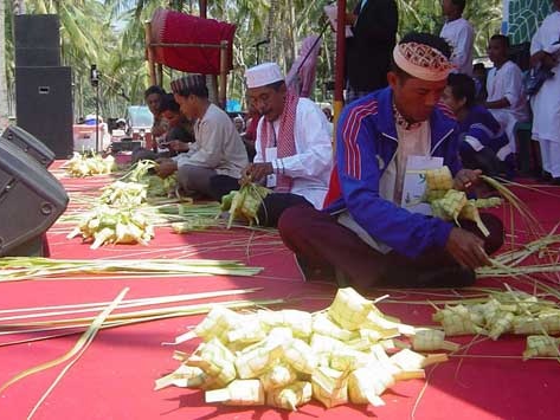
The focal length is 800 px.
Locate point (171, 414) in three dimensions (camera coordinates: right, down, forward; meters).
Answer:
(-0.25, 0.47, 1.85)

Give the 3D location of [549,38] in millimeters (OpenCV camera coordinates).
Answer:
(2180, -1387, 6382)

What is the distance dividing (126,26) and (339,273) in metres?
34.3

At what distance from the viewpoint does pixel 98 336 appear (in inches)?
98.5

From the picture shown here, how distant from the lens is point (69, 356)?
89.4 inches

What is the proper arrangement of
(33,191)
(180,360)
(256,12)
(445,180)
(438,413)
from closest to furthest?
(438,413) < (180,360) < (445,180) < (33,191) < (256,12)

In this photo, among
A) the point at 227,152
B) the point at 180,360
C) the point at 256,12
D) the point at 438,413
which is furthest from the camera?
the point at 256,12

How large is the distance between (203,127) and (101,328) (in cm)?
330

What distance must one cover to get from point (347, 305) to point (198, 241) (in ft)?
7.49

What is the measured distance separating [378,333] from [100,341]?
34.2 inches

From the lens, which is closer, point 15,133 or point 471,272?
point 471,272

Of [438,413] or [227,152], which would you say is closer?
[438,413]

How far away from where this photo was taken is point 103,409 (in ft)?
6.17

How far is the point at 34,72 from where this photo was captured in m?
13.1

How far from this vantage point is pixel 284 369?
1.86m

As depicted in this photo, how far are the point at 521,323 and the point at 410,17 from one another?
22.0 meters

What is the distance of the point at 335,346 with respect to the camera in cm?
199

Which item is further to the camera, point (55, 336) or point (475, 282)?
point (475, 282)

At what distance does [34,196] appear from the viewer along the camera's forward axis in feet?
11.6

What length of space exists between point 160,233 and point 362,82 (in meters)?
1.92

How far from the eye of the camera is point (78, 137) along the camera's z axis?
22.4 m

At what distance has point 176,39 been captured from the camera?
852cm

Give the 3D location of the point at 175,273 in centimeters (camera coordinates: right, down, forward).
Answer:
(-45, 27, 343)
